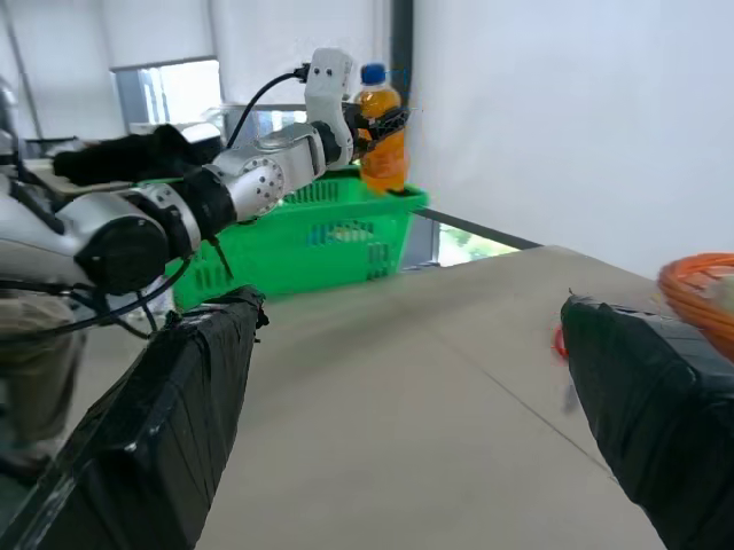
Prompt: Does the basket at pixel <328, 236> lie beyond 1000 millimetres of the camera? Write 1 for yes and 0 for no. (Use not visible if it's out of view.)
Response: 0

Prompt: the depth at the surface at <359, 225>, in millimetres?
Response: Close to 650 millimetres.

Prompt: What distance separates the surface at <111, 221> from the camera, in millimetres?
Response: The surface at <111, 221> sits about 310 millimetres away.

